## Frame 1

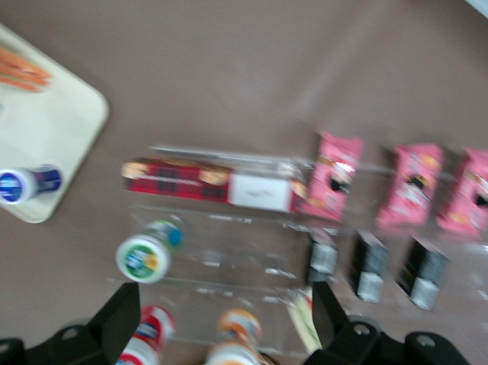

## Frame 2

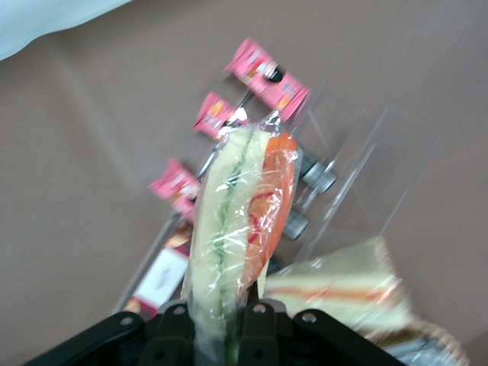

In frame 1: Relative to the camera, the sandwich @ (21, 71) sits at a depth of 46 cm.
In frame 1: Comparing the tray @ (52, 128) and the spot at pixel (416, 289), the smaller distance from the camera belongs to the spot at pixel (416, 289).
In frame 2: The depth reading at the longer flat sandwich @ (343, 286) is 28 cm.
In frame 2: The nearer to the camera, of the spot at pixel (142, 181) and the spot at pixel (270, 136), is the spot at pixel (270, 136).
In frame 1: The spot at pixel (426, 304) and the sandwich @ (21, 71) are 67 cm apart.
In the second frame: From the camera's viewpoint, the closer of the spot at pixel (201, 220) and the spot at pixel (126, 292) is the spot at pixel (201, 220).
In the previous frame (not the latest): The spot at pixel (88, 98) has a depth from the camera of 50 cm.
